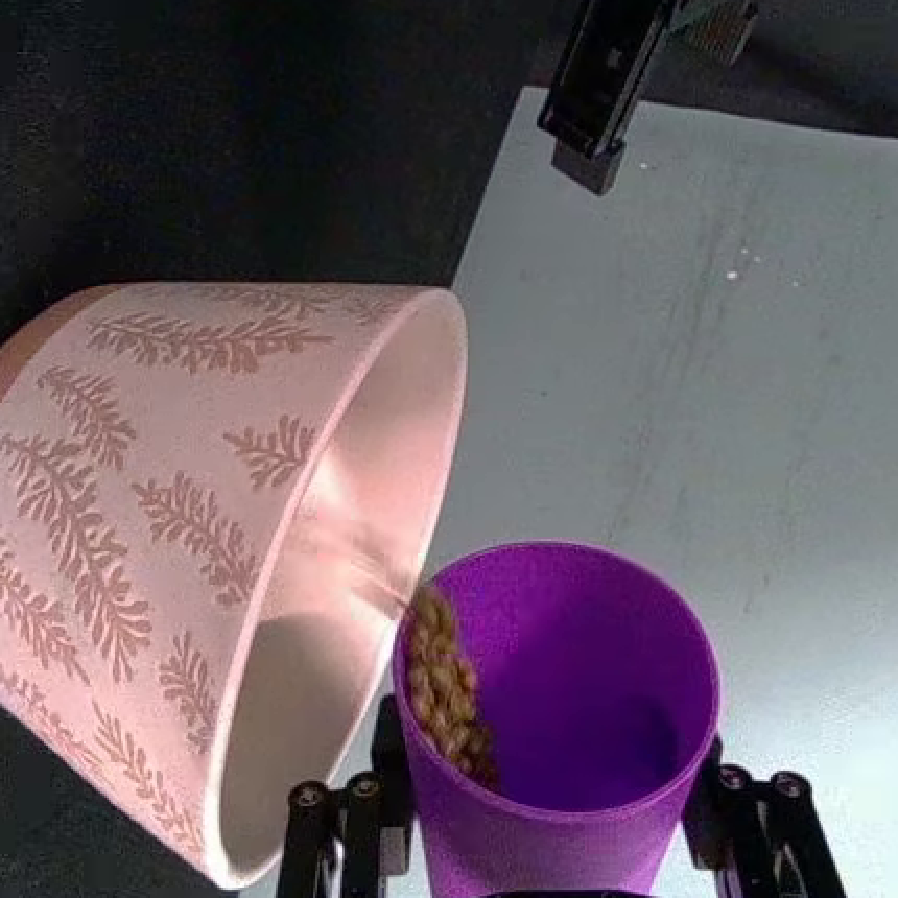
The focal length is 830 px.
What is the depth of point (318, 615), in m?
0.244
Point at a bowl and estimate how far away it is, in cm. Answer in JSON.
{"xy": [195, 548], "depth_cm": 13.1}
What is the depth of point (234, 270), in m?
0.248
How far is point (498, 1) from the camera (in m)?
0.421
